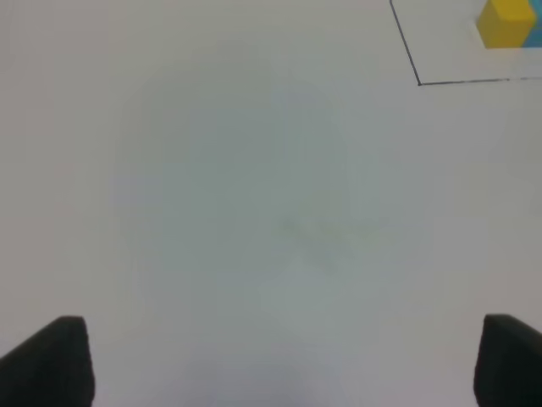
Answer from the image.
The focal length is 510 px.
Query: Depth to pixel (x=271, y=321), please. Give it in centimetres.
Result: 38.2 cm.
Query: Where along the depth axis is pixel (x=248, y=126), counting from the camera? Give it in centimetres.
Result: 48.3 cm.
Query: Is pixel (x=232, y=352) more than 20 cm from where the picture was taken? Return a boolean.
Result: True
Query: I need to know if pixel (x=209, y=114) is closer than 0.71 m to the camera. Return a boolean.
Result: True
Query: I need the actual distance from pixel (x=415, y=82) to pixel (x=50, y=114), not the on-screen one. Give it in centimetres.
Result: 35.5 cm.
